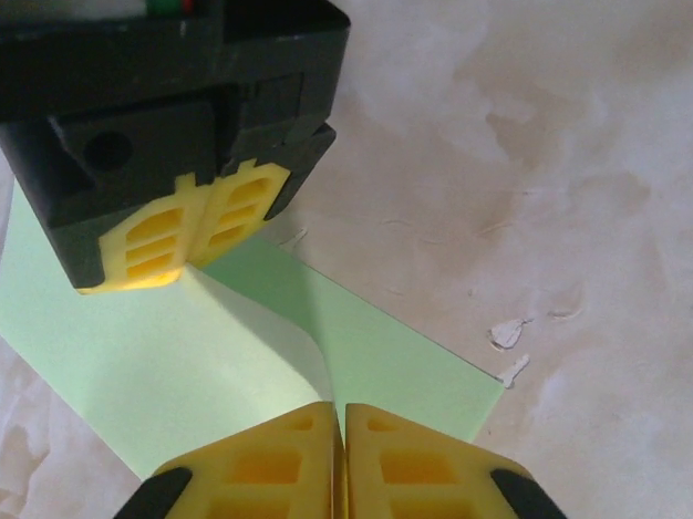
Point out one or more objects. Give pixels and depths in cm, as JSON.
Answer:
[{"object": "sheet", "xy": [124, 351], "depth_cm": 16.2}]

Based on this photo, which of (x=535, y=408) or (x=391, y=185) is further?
(x=391, y=185)

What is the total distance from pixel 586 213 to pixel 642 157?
18 millimetres

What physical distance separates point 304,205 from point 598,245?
0.279 ft

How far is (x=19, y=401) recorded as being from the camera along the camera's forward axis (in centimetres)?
18.6

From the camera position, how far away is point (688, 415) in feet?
0.330

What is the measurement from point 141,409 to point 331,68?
145 millimetres

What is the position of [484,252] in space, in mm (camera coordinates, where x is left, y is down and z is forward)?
(-38, -2, 121)

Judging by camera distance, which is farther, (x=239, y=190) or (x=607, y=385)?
(x=607, y=385)

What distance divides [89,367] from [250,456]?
0.430ft

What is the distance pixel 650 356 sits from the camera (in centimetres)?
10.4

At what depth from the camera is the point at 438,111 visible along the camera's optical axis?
129mm

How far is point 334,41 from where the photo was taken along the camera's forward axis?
0.061 m

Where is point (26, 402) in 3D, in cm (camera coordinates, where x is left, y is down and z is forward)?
(14.0, 6.3, 18.5)

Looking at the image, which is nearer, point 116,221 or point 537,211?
point 116,221

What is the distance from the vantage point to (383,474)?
0.065 metres

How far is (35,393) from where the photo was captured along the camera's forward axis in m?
0.183

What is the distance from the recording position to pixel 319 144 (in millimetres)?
80
